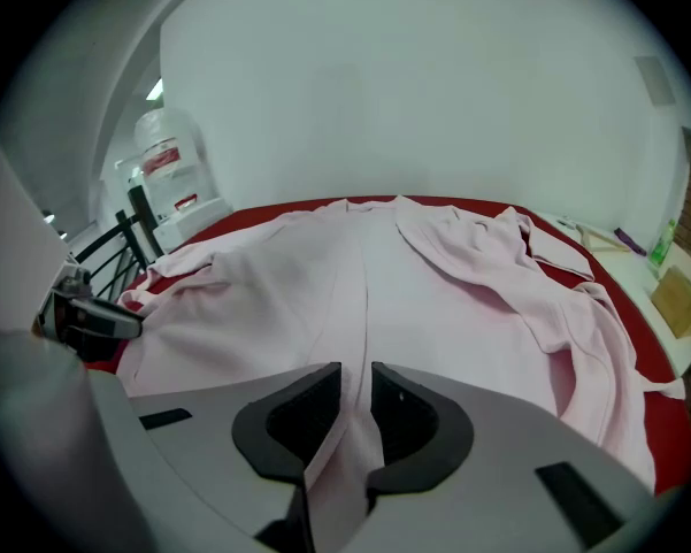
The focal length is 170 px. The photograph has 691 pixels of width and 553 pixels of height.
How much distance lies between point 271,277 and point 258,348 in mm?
104

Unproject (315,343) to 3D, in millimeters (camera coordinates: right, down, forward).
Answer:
(-25, 56, 139)

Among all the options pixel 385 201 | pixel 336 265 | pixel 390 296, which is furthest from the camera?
pixel 385 201

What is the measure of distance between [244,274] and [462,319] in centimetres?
27.5

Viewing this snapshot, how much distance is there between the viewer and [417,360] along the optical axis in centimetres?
11.7

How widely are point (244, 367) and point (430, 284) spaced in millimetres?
199

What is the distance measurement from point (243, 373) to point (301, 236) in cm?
24.1

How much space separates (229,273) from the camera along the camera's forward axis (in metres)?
0.241

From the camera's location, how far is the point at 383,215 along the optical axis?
37.5 cm

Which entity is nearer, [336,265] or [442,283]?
[442,283]

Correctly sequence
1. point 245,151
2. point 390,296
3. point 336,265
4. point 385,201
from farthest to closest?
point 245,151 > point 385,201 > point 336,265 > point 390,296

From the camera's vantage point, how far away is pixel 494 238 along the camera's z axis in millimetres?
211

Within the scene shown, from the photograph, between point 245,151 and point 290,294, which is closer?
point 290,294

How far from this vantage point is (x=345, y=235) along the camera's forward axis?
29.9 cm

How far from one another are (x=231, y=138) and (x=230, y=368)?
0.854 m

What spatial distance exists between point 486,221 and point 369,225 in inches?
8.59

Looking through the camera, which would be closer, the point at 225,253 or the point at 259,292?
the point at 259,292

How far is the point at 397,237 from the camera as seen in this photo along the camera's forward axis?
27.9cm

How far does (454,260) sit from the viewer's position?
194 mm

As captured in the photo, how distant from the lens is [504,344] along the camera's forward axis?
0.353 ft

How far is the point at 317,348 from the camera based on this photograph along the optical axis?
0.135 metres

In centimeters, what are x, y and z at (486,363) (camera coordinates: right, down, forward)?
(10.8, 6.7, 10.1)

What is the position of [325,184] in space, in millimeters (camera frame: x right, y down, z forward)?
(-72, -331, 585)
